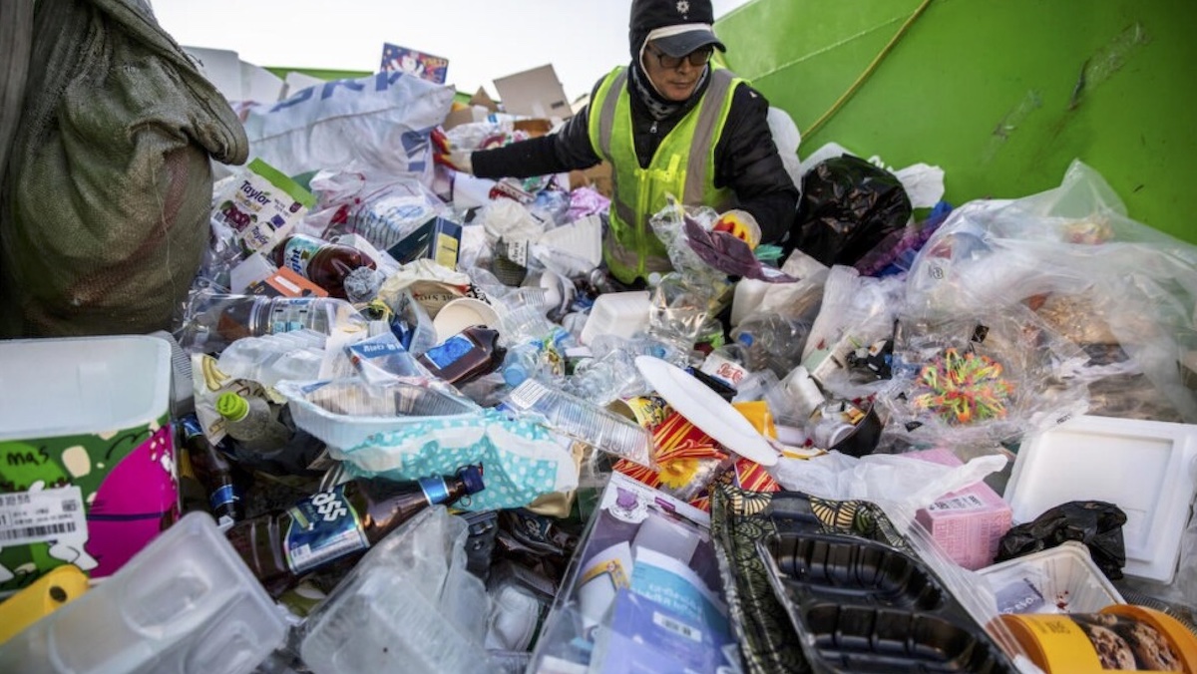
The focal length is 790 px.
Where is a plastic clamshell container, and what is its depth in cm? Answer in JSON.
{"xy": [1051, 582], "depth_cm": 80.3}
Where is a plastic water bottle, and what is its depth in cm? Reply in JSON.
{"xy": [263, 316], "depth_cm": 99.8}
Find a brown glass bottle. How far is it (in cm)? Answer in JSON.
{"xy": [340, 523], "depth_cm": 71.2}
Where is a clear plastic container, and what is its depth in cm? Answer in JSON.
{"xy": [367, 407], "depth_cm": 79.5}
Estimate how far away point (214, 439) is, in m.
0.81
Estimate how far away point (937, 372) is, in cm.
103.2
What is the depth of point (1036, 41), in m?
1.30
